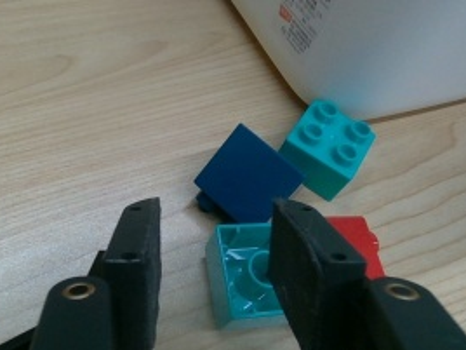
the teal block at (329,141) z-depth - 0.16 m
the teal block at (329,141) breadth - 0.03 m
the dark blue block at (247,176) distance from the teal block at (329,141) - 0.05 m
the dark blue block at (247,176) camera range - 0.14 m
